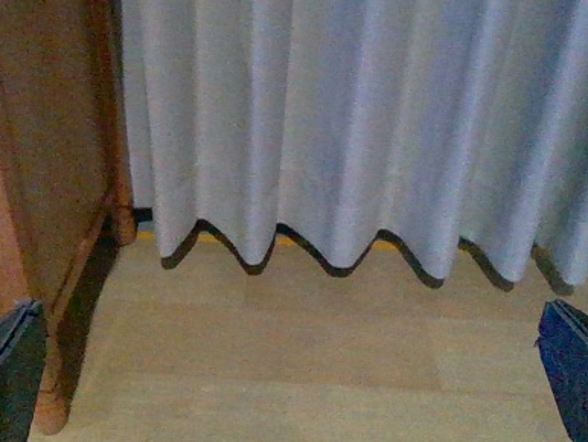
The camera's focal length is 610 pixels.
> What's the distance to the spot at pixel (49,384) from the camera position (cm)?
62.5 centimetres.
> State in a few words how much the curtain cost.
Can't tell from the photo
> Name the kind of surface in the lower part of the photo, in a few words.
A light wood-look floor
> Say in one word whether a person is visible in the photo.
No
